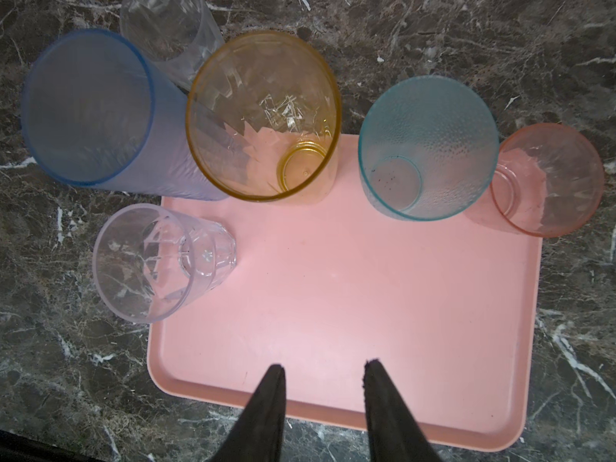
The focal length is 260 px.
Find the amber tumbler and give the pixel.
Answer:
(265, 99)

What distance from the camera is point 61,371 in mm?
325

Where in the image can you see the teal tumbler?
[428, 132]

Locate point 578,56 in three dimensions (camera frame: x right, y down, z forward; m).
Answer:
(0.262, -0.159, 0.231)

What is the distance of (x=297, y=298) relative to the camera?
273 millimetres

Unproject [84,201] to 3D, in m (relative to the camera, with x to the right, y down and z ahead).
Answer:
(-0.258, -0.033, 0.321)

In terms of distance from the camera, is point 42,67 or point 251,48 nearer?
point 251,48

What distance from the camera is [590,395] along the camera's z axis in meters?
0.23

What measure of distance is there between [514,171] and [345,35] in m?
0.21

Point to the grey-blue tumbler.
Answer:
[88, 108]

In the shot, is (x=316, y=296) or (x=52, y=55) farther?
(x=316, y=296)

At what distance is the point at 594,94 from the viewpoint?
22.8cm

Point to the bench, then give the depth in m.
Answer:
(596, 320), 0.227 m

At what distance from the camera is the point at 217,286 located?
288 mm

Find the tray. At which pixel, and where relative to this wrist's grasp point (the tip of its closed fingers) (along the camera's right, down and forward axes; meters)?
(357, 300), offset (0.045, 0.016, 0.168)

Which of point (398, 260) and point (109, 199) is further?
point (109, 199)

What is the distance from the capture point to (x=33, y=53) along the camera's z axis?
13.21 inches

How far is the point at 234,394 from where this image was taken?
0.28m

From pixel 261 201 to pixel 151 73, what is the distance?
9.0 cm

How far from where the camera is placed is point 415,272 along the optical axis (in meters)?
0.25

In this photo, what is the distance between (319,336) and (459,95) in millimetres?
228

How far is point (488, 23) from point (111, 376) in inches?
21.24
